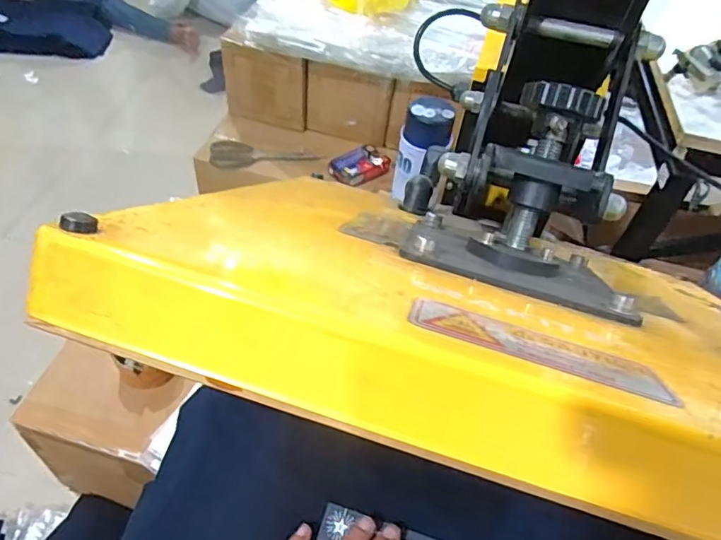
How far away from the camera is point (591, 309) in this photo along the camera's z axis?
0.294 m

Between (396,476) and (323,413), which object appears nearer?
(323,413)

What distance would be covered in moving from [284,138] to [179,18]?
4.915 ft

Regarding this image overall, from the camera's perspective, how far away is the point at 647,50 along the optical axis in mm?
382

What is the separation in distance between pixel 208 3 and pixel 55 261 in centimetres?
228.5

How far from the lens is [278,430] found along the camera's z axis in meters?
0.436

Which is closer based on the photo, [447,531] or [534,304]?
[534,304]

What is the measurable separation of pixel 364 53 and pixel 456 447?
74.3 cm

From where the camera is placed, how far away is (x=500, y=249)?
346mm

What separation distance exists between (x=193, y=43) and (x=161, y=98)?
262mm

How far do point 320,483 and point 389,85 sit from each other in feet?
2.229

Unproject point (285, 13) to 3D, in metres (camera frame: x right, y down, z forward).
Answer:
(-0.121, -0.417, 0.894)

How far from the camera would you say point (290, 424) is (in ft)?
1.441

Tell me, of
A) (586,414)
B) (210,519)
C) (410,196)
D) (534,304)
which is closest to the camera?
(586,414)

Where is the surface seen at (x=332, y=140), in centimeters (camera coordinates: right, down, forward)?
(-5.2, -24.2, 102.4)

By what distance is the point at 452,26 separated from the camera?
85.0cm

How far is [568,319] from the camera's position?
10.48 inches

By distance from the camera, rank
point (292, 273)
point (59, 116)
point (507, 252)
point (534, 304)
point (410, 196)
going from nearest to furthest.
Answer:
point (292, 273) < point (534, 304) < point (507, 252) < point (410, 196) < point (59, 116)

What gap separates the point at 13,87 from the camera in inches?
74.39

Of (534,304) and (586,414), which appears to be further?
(534,304)

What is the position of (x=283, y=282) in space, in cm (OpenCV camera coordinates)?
(-3.0, 0.5, 21.4)

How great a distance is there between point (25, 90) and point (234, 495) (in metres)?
1.984

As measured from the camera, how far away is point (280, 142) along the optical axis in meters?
1.002
